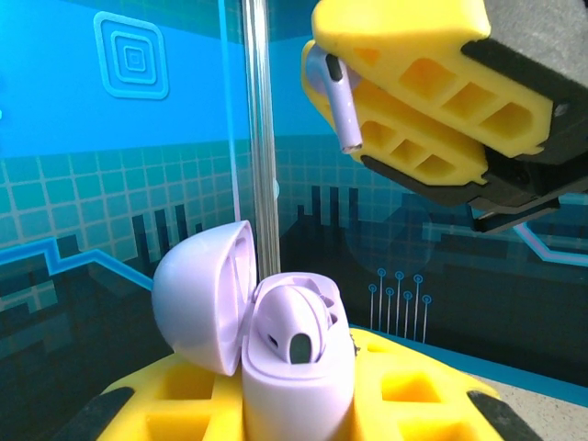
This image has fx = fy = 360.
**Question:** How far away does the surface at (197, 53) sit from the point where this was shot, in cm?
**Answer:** 64.2

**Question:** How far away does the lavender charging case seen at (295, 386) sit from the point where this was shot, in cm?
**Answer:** 5.7

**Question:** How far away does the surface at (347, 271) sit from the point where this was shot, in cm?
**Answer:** 77.2

